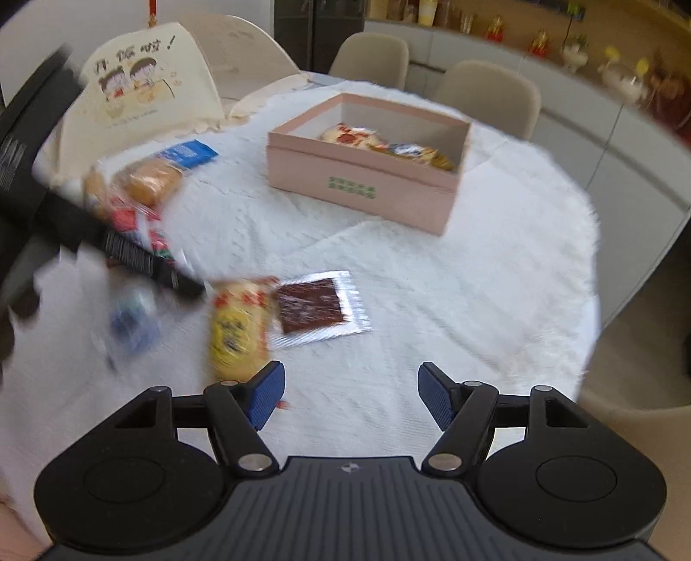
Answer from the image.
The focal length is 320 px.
Query: Quick one: depth of the spot at (549, 163), in cm? Round it.
Result: about 48 cm
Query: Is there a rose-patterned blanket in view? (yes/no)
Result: no
Query: Find the brown square. Give the pixel, then the depth in cm. Answer None if you can't see it.
Result: (318, 308), 24 cm
Query: The yellow packet at (238, 323) is it farther from camera than the spot at (217, 427)? (yes/no)
Answer None if you can't see it.
Result: yes
Query: Can you see a pink box? (yes/no)
Result: yes
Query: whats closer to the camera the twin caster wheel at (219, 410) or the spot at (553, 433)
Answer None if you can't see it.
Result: None
